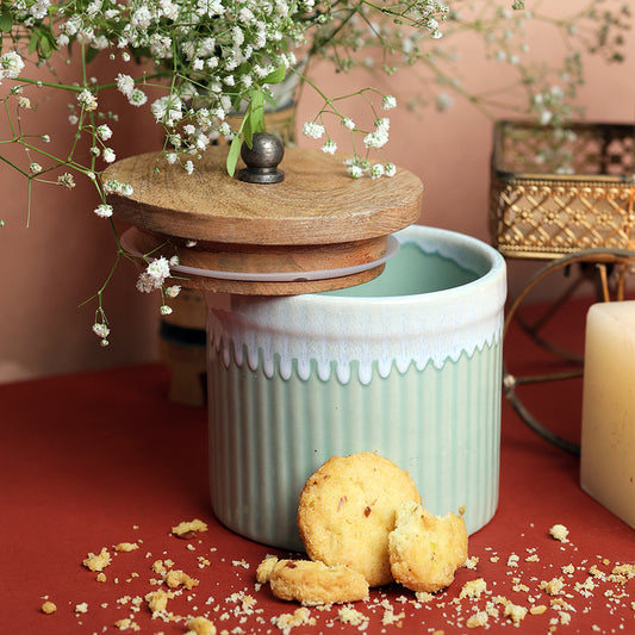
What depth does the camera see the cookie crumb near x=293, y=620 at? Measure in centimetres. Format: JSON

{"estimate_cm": 61.2}

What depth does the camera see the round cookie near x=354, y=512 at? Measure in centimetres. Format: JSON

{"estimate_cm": 63.1}

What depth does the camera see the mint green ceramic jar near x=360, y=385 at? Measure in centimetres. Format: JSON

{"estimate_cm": 64.6}

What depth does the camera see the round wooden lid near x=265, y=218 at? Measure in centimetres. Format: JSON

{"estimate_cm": 60.8}

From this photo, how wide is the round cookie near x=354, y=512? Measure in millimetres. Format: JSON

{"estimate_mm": 45}

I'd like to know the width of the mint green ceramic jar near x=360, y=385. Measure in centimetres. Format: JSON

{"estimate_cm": 11.7}

